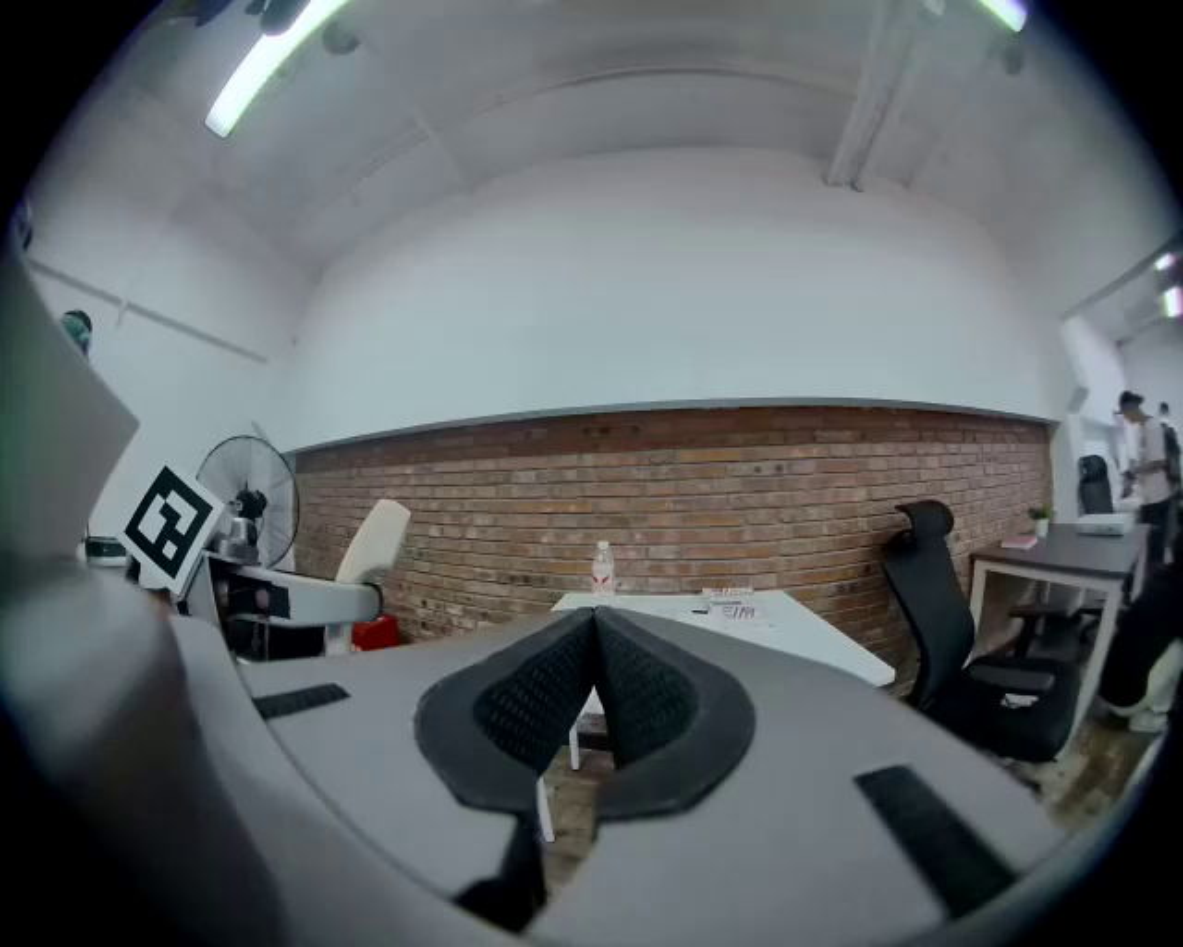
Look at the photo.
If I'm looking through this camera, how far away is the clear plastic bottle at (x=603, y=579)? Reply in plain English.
Somewhere near 80.1 cm.

